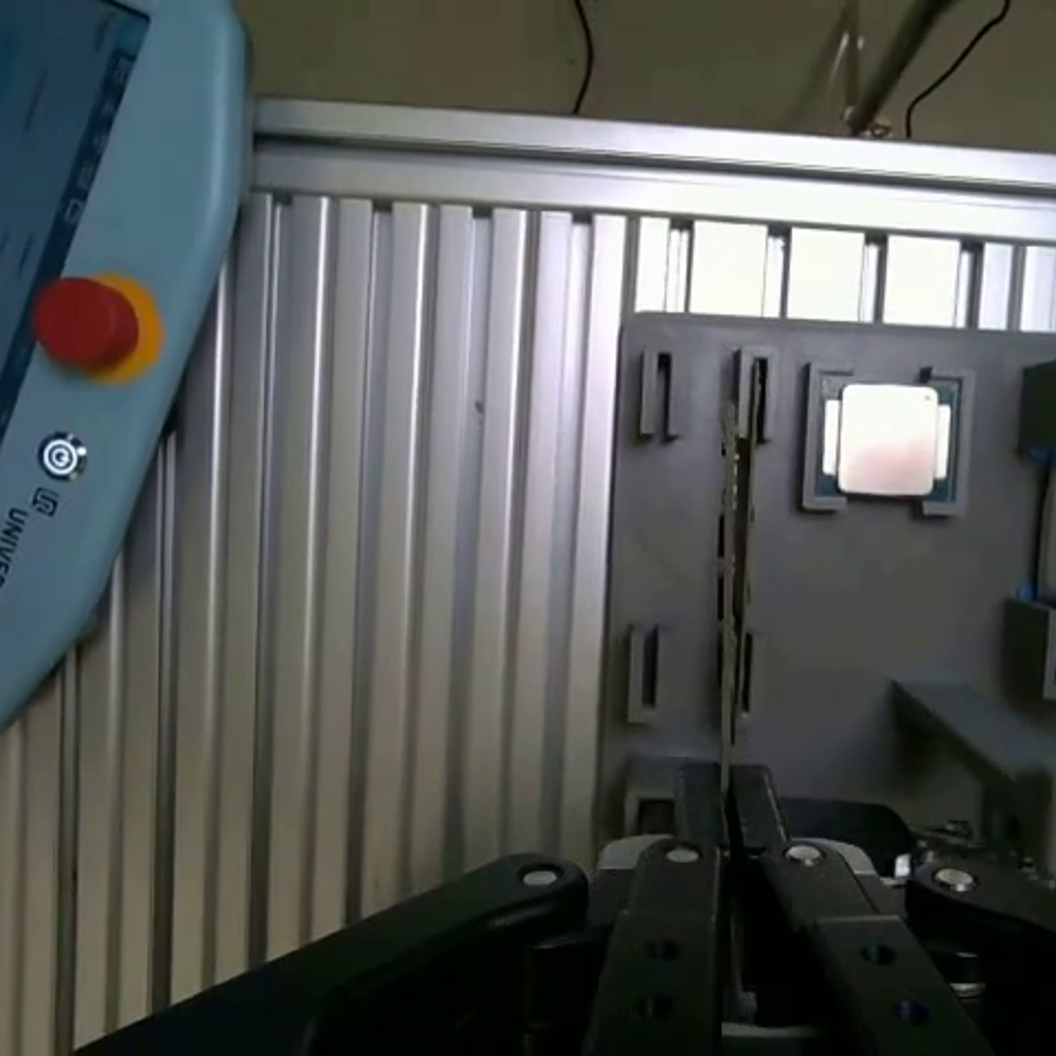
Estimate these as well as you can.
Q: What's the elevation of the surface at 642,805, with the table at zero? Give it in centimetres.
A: 3.9 centimeters
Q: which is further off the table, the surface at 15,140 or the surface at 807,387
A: The surface at 15,140
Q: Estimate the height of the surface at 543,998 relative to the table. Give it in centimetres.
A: 25.8 centimeters
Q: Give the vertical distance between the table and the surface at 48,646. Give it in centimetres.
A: 3.4 centimeters
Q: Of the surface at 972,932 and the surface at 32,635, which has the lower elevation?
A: The surface at 32,635
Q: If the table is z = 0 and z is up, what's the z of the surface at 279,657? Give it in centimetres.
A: 0.0 centimeters
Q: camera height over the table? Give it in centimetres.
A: 35.4 centimeters
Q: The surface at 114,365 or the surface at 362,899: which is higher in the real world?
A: The surface at 114,365
